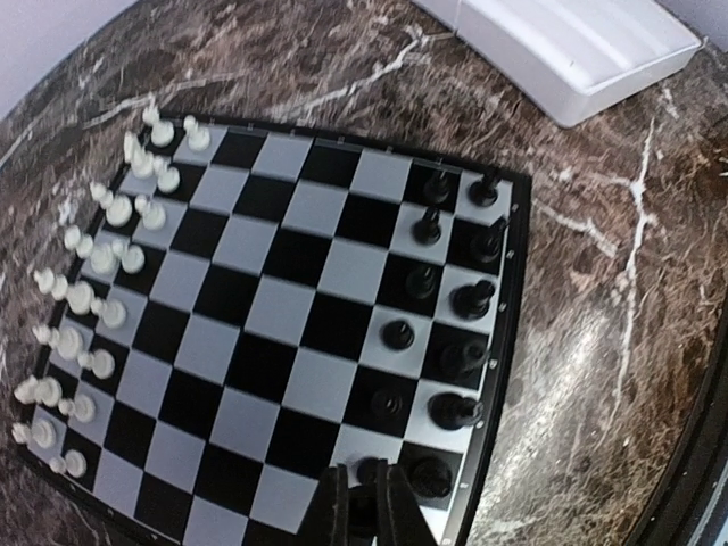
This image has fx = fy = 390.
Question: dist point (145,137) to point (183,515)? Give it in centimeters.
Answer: 25.5 centimeters

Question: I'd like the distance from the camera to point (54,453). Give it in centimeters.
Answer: 17.6 centimeters

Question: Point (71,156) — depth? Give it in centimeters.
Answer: 27.5 centimeters

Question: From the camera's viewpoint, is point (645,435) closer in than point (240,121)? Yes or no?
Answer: yes

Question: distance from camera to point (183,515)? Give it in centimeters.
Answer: 16.7 centimeters

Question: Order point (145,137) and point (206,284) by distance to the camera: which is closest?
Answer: point (206,284)

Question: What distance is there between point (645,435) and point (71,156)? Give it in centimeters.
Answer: 49.1 centimeters

